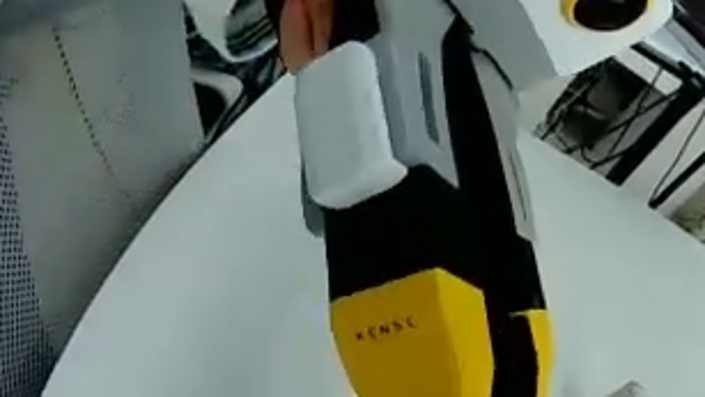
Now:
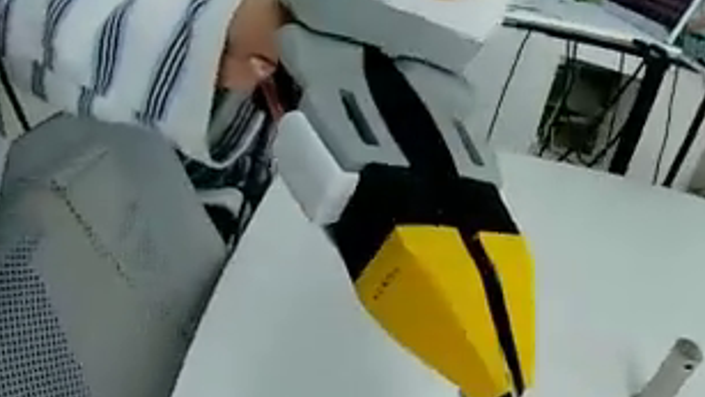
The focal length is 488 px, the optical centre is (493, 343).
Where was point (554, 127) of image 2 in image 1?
[566, 113]
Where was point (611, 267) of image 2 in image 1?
[583, 278]
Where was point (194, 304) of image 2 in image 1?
[154, 192]
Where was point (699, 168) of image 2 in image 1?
[691, 199]
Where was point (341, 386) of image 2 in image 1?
[277, 325]
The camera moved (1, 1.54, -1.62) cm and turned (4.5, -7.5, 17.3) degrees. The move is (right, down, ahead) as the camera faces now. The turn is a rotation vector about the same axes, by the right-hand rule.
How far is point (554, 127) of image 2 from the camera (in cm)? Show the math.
Same point in image 1: (566, 113)
Lens distortion: too large to triangulate
Depth by eye ~ 234.7 cm
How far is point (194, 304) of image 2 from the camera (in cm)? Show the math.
Same point in image 1: (154, 192)
Lens distortion: too large to triangulate
Depth by eye ~ 30.4 cm
